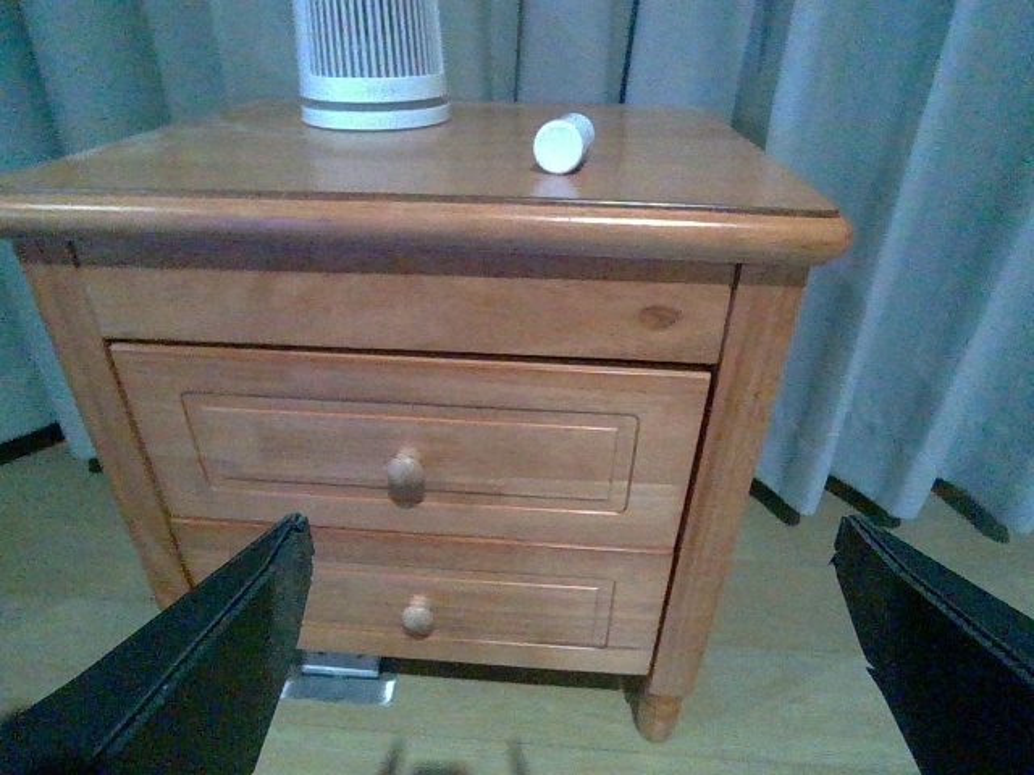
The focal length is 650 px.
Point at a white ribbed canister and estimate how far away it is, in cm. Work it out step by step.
Pixel: (370, 62)
Edge pixels: (298, 68), (443, 60)
Span in pixels = √((443 − 298)² + (68 − 60)²) = 145 px
Real span ≈ 12.1 cm
Distance from the camera = focal length × real span ÷ span in pixels = 650 × 12.1 ÷ 145 = 54.2 cm
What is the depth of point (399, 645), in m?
0.556
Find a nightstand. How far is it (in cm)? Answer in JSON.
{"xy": [485, 226], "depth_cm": 33.5}
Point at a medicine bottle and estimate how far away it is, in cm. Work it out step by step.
Pixel: (563, 142)
Edge pixels: (539, 131), (585, 154)
Span in pixels = √((585 − 539)² + (154 − 131)²) = 51 px
Real span ≈ 3.1 cm
Distance from the camera = focal length × real span ÷ span in pixels = 650 × 3.1 ÷ 51 = 39.5 cm
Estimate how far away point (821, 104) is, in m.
0.625
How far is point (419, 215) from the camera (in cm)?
33.5
